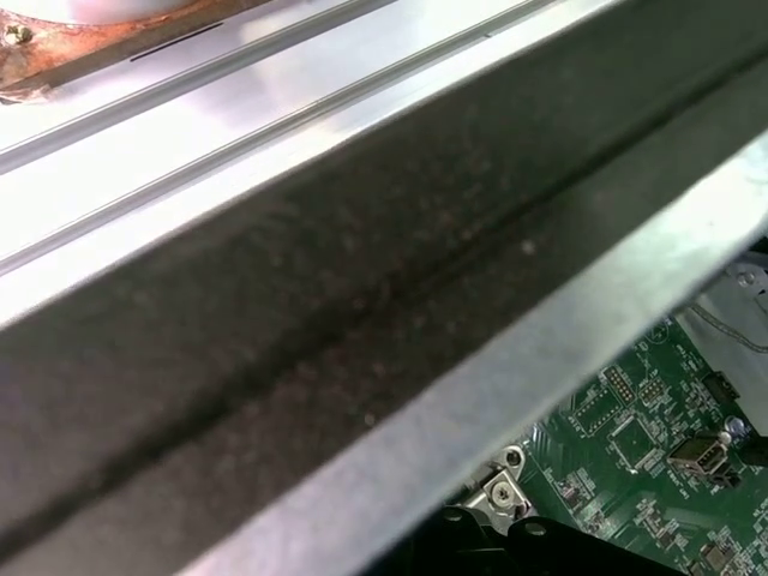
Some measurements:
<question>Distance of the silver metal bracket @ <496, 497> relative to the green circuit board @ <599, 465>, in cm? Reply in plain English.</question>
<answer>Around 4.7 centimetres.</answer>
